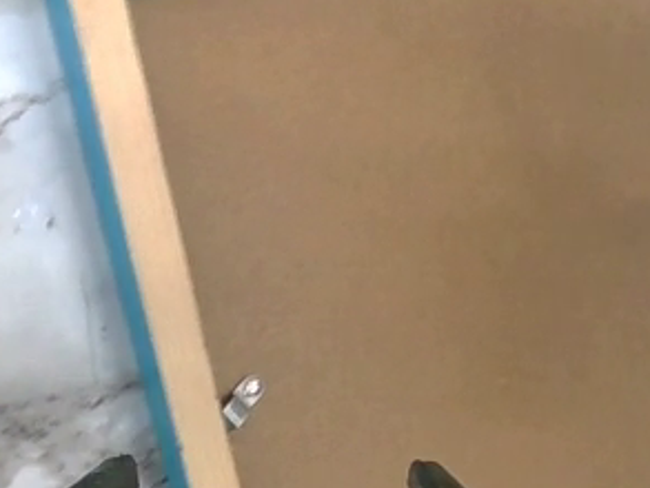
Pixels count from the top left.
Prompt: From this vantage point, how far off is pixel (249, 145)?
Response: About 10.1 inches.

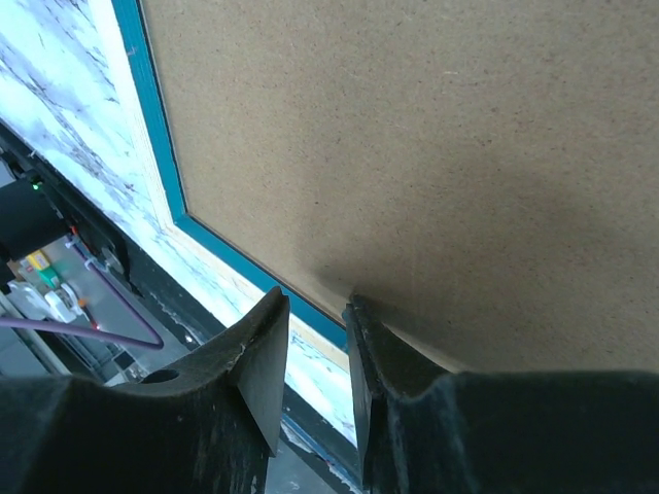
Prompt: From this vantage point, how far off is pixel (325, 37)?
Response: About 3.7 inches.

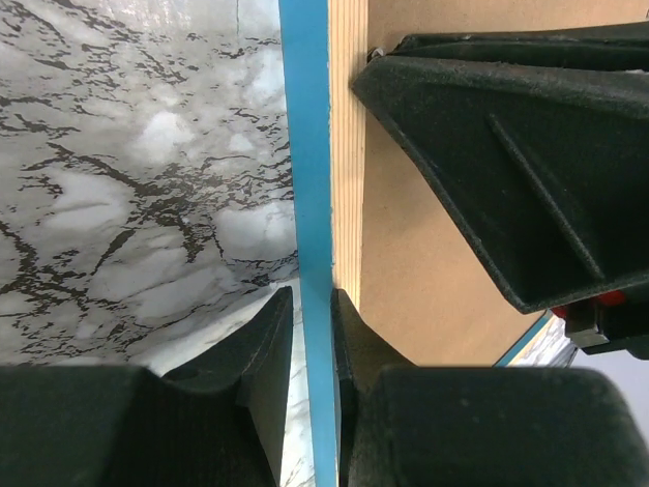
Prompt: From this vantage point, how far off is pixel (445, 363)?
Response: About 11.6 inches.

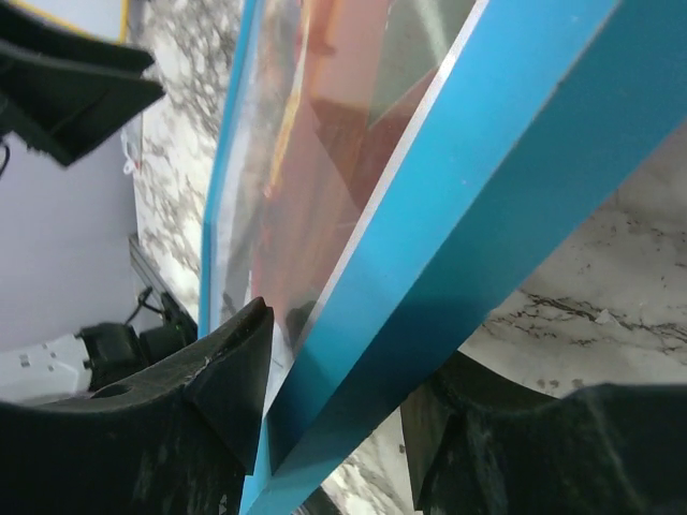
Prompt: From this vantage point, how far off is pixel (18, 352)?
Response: About 19.7 inches.

